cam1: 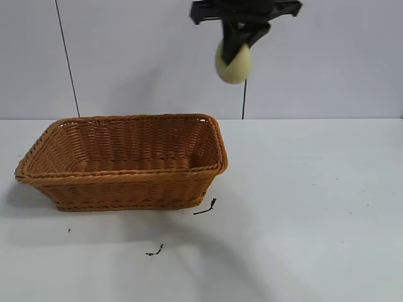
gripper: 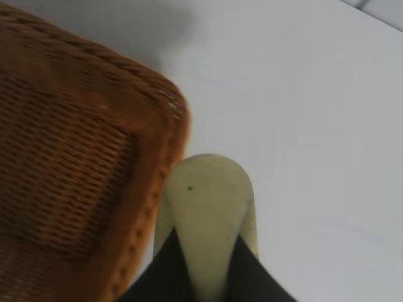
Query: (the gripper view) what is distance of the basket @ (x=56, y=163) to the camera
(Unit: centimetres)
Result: Approx. 32.4 cm.
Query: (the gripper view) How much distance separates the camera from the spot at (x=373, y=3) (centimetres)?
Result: Approx. 34.6 cm.
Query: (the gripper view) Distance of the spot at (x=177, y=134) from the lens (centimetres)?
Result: Approx. 25.3 cm.
